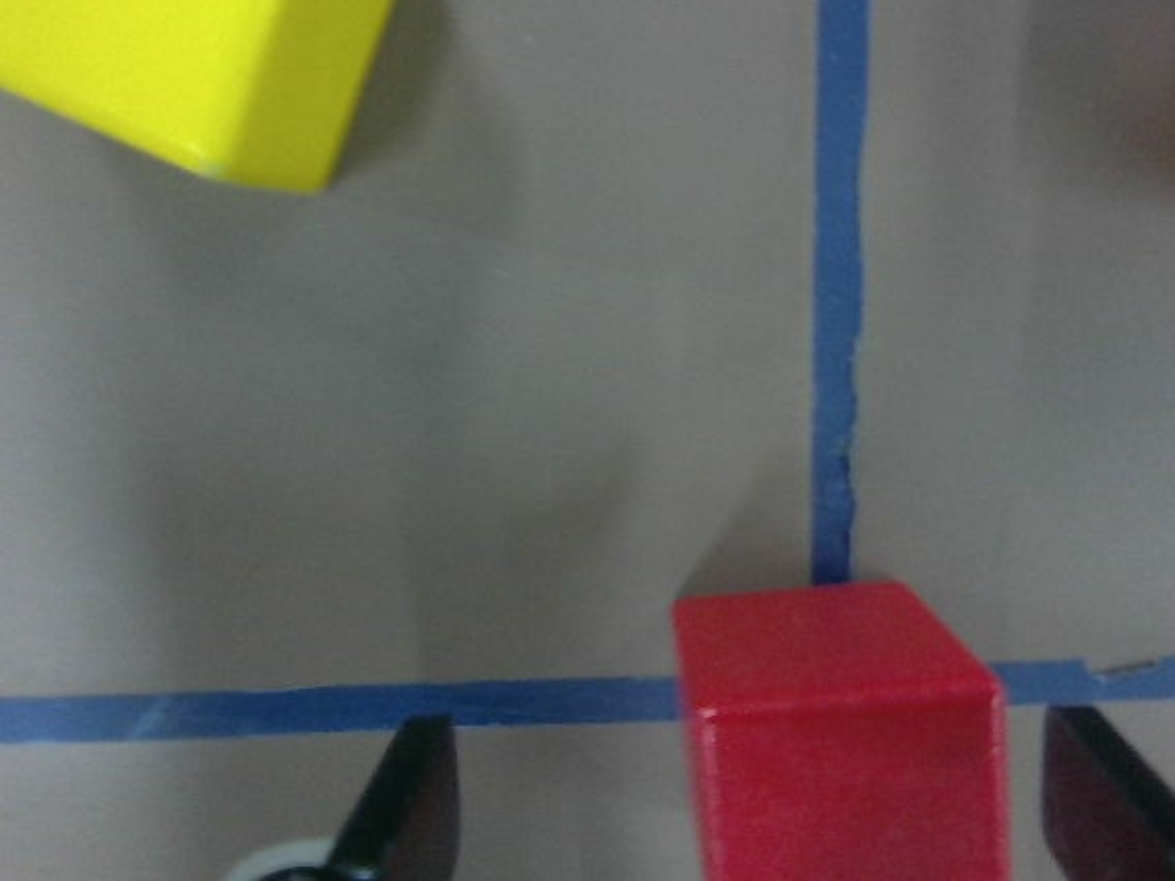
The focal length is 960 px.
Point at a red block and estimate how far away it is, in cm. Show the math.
Position in the image: (849, 731)
Edge pixels: (691, 739), (1003, 729)
Apparent span = √((1003 − 691)² + (739 − 729)²) = 312 px
Physical span ≈ 5.1 cm
Depth = focal length × physical span ÷ apparent span = 960 × 5.1 ÷ 312 = 15.7 cm
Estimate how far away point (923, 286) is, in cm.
18.9
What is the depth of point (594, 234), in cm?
18.2
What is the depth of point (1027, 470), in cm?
19.6
